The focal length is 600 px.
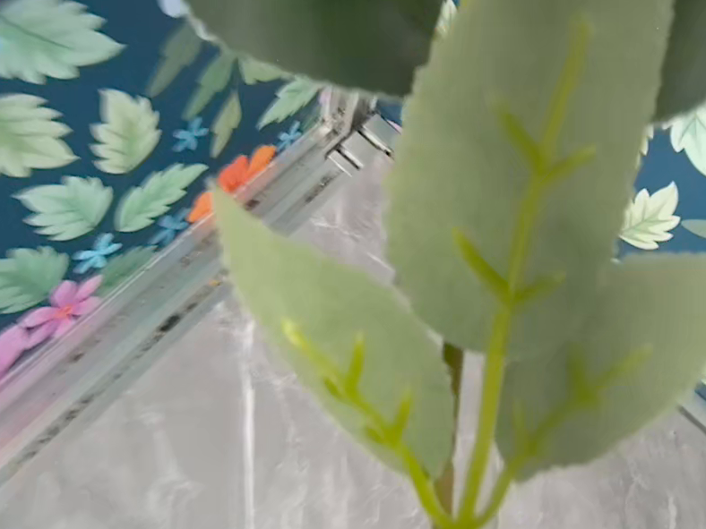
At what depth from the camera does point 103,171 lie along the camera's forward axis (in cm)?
41.7

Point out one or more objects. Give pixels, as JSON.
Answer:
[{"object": "leafy green stem", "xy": [464, 523]}]

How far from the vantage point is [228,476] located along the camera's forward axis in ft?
1.389

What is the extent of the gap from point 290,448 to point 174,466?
0.243 ft

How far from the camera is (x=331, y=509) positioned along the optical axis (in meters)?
0.421

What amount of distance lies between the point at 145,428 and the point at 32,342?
97mm

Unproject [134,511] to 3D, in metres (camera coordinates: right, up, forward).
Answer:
(-0.132, -0.146, 0.409)

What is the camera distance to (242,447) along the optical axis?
432 millimetres

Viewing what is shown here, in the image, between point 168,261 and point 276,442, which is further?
point 168,261

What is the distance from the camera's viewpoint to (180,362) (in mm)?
454

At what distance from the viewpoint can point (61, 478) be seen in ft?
1.357

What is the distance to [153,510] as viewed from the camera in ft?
1.347

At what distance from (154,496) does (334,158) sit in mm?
287

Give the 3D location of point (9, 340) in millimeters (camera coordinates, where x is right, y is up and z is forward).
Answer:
(-220, -46, 440)

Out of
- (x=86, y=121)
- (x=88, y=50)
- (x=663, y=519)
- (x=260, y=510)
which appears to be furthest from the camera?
(x=663, y=519)

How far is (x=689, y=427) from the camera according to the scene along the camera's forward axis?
1.576 feet

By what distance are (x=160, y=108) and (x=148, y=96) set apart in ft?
0.048
